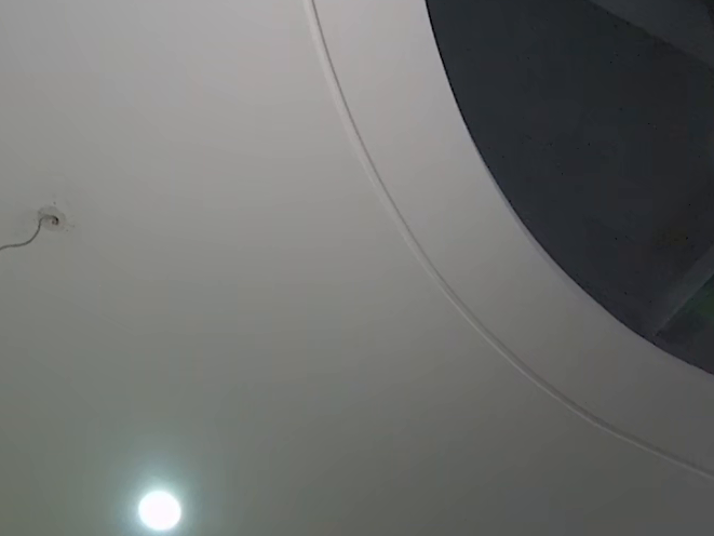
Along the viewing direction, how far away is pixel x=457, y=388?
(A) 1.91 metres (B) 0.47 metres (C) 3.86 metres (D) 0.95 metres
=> (A)
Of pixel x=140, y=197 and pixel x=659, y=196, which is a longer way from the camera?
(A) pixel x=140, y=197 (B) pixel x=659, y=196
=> (B)
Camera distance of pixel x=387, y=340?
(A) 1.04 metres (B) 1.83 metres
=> (B)
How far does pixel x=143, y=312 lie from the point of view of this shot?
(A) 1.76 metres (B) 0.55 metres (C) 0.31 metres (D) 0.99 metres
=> (A)
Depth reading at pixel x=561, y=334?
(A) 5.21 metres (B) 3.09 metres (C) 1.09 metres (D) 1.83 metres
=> (D)
